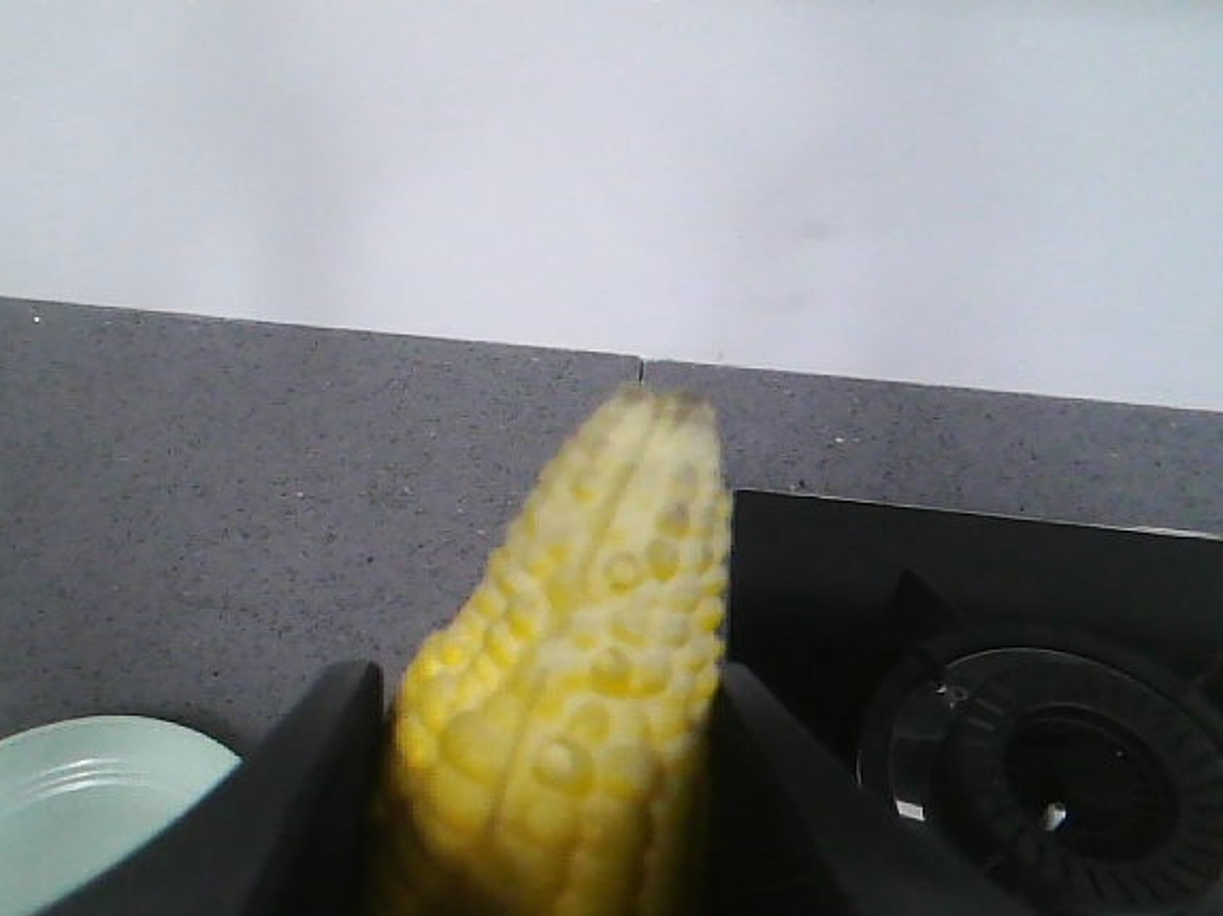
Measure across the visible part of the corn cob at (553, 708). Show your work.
Physical span: about 3.1 cm
Edges: (399, 696), (703, 721)
Span in pixels = sqrt((703 - 399)^2 + (721 - 696)^2) = 305 px
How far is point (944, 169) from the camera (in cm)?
55.1
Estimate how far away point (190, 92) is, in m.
0.584
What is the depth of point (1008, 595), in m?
0.542
